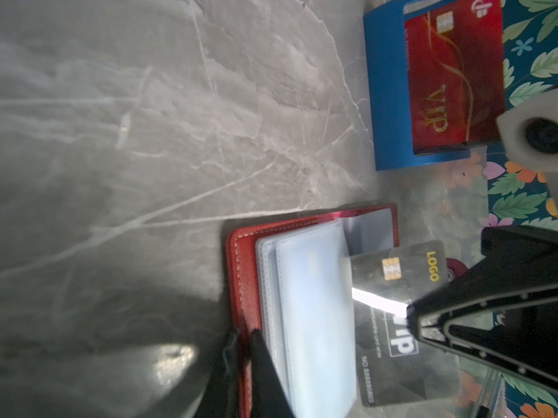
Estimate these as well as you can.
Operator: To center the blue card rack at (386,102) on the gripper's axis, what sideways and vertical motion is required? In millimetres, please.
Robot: It's 97 mm to the right and 73 mm up.
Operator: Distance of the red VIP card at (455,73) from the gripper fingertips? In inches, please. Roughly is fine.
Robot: My estimate: 8 in.
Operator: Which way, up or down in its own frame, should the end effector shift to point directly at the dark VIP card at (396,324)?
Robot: For pointing at the dark VIP card at (396,324), the required vertical shift in gripper coordinates is down.
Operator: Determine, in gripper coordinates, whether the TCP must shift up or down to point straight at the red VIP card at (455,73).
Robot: For pointing at the red VIP card at (455,73), the required vertical shift in gripper coordinates is up.
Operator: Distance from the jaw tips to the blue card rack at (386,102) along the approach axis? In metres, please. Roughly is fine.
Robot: Around 0.12 m to go.
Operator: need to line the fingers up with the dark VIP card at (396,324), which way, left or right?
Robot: Right, that's it.
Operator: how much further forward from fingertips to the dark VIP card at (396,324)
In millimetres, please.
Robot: Approx. 26 mm.
